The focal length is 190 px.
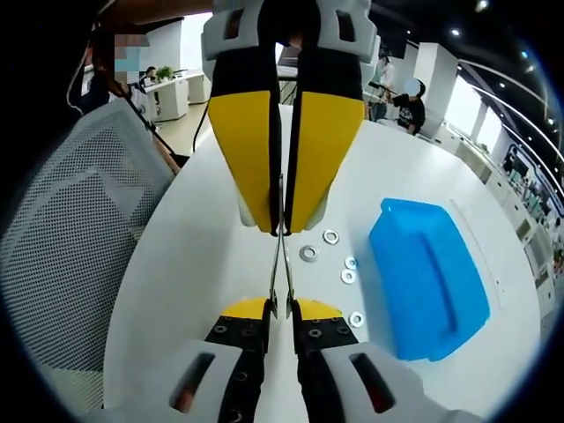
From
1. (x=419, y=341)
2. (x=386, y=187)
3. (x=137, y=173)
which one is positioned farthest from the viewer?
(x=386, y=187)

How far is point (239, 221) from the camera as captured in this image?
204mm

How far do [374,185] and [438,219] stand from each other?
126 millimetres

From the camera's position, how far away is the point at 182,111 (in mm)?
2568

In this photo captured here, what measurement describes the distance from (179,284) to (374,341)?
7.25 inches

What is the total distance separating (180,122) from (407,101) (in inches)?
126.02

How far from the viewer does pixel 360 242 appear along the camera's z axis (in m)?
0.201

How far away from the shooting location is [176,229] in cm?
18.5

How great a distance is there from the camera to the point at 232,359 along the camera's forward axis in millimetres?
48

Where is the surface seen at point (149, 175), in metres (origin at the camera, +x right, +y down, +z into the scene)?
(-0.191, -0.056, 0.210)

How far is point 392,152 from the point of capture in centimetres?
41.5

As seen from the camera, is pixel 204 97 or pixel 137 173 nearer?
pixel 137 173

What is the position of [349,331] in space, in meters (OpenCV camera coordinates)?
(0.029, 0.051, 0.067)

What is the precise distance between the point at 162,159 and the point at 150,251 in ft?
0.482

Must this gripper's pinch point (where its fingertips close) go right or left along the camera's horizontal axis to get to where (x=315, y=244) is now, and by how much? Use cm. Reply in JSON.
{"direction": "right", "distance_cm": 3.0}

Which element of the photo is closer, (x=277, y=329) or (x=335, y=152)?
(x=335, y=152)

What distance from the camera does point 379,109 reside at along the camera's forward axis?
6.014 feet

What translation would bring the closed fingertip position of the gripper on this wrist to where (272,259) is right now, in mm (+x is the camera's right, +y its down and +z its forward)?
(-15, -19, 50)

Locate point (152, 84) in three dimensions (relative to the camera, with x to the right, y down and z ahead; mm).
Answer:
(-2373, -2364, 2065)

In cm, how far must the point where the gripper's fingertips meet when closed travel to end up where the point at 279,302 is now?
2.6

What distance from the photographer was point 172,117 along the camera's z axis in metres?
2.482

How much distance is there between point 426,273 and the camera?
173 millimetres

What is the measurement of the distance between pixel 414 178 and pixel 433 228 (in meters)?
0.186

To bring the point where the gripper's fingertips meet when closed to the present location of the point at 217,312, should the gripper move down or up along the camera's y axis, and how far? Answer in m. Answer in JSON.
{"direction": "down", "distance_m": 0.019}

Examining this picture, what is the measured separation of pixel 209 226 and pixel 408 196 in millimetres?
324

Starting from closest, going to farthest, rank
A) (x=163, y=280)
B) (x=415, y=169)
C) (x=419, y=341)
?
(x=419, y=341), (x=163, y=280), (x=415, y=169)
